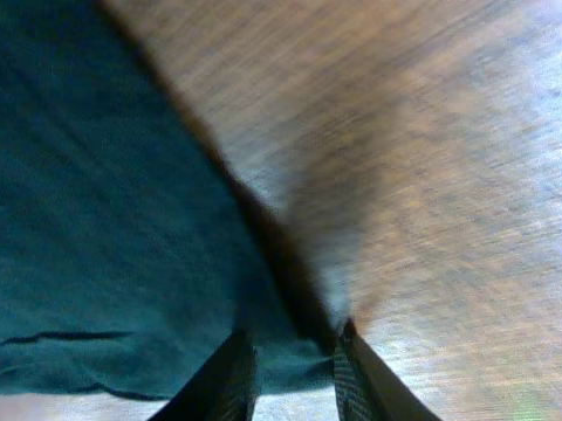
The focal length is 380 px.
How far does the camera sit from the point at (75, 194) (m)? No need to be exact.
0.09 meters
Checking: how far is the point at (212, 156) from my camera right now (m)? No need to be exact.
0.07 meters
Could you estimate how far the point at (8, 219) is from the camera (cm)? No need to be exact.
10 centimeters
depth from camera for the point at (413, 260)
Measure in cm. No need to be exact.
7 centimeters
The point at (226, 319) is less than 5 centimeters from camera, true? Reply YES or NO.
NO
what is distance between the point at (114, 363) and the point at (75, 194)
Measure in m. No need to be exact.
0.07 meters
